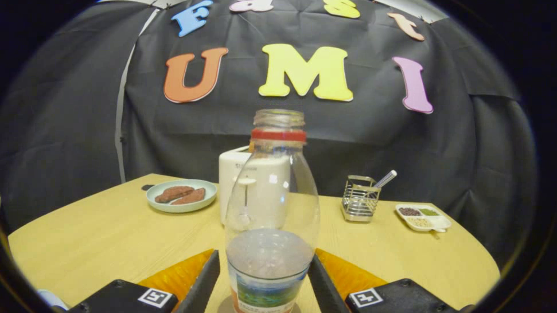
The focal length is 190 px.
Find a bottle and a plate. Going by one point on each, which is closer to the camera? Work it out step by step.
Bottle: pixel (273, 214), depth ≈ 10.0 cm
Plate: pixel (181, 183), depth ≈ 58.7 cm
Compare the depths: 10.0 < 58.7
Answer: bottle
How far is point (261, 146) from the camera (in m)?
0.101
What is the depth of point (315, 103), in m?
0.583
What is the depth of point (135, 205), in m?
0.443
